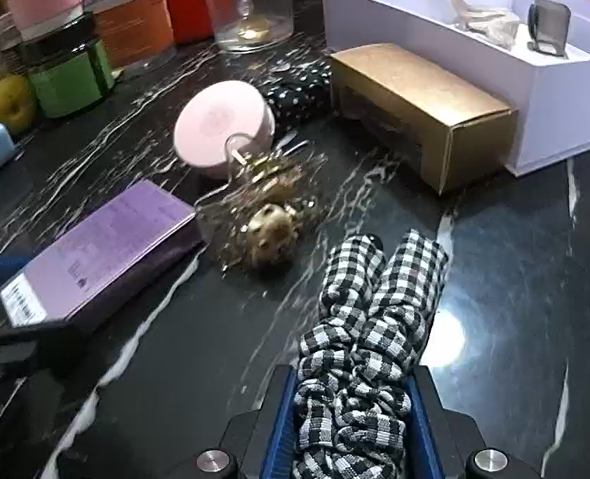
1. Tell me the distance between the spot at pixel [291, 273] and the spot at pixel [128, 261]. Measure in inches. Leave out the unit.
2.5
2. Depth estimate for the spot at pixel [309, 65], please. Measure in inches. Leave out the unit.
12.5
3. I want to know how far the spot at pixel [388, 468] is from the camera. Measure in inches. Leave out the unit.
3.6
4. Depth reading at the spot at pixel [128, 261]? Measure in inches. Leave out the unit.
6.4
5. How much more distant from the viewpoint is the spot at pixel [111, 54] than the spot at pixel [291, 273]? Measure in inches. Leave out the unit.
7.1
